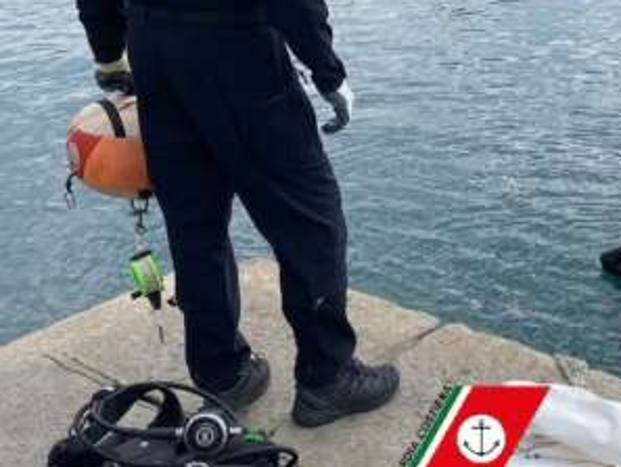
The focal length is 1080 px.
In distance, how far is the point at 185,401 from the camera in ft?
11.8

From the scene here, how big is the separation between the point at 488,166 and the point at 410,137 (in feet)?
3.68

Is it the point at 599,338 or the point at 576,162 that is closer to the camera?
the point at 599,338

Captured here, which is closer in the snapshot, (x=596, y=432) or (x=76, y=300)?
(x=596, y=432)

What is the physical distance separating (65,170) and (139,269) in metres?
6.34

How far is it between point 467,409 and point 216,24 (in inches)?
48.0

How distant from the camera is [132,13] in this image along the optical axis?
3.03 metres

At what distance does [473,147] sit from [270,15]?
6.99m

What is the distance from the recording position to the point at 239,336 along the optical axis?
355cm

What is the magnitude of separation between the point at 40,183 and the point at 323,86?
23.2 feet

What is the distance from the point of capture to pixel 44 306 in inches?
297

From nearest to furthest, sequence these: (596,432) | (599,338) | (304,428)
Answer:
(596,432), (304,428), (599,338)

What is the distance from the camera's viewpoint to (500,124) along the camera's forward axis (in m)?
10.2

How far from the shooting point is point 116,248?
8.28 m

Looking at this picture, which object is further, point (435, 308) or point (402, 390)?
point (435, 308)

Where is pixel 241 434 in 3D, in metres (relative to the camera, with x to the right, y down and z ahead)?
(-0.15, 0.45, 2.55)

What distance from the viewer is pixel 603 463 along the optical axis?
258 cm

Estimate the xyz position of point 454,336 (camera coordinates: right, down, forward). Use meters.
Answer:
(0.52, 0.37, 3.94)

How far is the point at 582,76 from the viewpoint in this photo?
11598mm

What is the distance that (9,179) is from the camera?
9.83 metres

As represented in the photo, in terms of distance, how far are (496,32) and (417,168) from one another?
5.26 m

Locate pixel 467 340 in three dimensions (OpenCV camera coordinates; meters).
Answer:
(0.56, 0.38, 3.90)

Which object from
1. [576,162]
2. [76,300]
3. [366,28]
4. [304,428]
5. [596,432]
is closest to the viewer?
[596,432]
